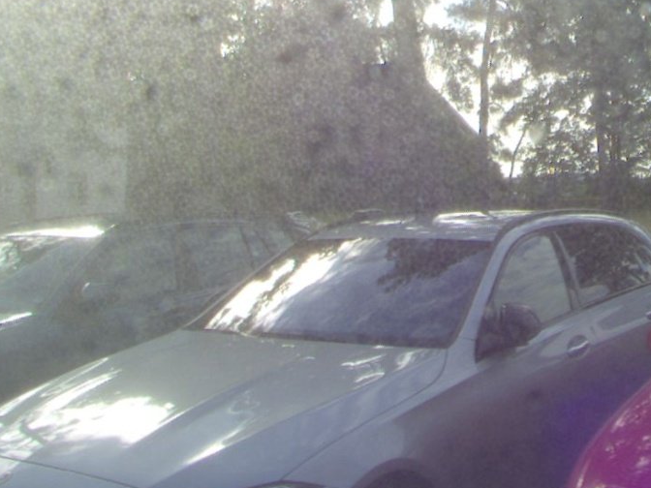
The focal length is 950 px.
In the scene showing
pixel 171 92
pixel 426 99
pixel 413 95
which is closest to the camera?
pixel 413 95

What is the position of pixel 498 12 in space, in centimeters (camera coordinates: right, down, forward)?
(226, -291, 1211)

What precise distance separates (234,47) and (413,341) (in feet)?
76.7

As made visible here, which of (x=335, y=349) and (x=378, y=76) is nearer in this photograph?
(x=335, y=349)

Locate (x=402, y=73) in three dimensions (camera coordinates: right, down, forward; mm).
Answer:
(935, -1955, 11251)

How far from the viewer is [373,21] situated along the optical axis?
1124cm

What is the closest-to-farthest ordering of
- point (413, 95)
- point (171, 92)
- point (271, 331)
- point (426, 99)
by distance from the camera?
point (271, 331)
point (413, 95)
point (426, 99)
point (171, 92)

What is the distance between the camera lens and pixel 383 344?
3.84 meters

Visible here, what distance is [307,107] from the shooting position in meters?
10.8

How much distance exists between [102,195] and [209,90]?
144 ft

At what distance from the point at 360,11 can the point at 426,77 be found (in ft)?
12.4

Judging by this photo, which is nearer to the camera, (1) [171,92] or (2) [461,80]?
(2) [461,80]

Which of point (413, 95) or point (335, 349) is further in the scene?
point (413, 95)

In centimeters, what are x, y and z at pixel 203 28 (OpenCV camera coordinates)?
(-344, -606, 2834)

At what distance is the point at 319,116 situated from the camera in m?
11.0

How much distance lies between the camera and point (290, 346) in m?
3.94

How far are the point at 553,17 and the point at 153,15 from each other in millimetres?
5625

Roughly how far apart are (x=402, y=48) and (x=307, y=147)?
1.58 metres

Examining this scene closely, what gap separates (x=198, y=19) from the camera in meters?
28.0

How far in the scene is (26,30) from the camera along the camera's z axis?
26.5 m

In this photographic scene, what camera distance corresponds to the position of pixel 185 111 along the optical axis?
26.0 metres

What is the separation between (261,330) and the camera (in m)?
4.26

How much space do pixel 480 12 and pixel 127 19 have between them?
14.8 feet
